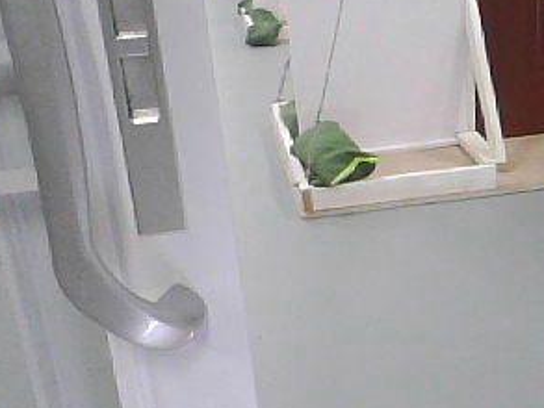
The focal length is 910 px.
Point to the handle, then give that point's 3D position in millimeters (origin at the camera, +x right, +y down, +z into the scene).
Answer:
[82, 210], at (-91, 4, 459)

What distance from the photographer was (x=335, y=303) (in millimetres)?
2265

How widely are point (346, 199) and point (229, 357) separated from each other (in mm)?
2342

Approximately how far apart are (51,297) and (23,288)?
0.050 feet

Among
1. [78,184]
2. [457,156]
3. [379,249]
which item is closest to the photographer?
[78,184]

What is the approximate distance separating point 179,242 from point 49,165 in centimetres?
9.4

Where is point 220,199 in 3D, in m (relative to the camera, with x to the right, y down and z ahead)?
(-0.028, -0.002, 0.510)

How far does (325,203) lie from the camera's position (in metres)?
2.86

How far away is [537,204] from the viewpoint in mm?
2758

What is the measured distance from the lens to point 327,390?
6.175 ft

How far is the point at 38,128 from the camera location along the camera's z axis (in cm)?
44.2

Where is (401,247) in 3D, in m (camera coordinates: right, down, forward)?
(0.367, 0.123, 2.561)

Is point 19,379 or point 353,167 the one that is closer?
point 19,379

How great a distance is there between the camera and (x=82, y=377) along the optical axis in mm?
544

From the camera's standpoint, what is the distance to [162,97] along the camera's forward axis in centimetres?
48.6

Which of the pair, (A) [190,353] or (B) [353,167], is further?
(B) [353,167]

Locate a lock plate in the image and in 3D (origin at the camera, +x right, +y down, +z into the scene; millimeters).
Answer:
(140, 62), at (-65, -71, 480)

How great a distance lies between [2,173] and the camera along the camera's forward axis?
499mm

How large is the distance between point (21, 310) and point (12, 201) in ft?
0.21
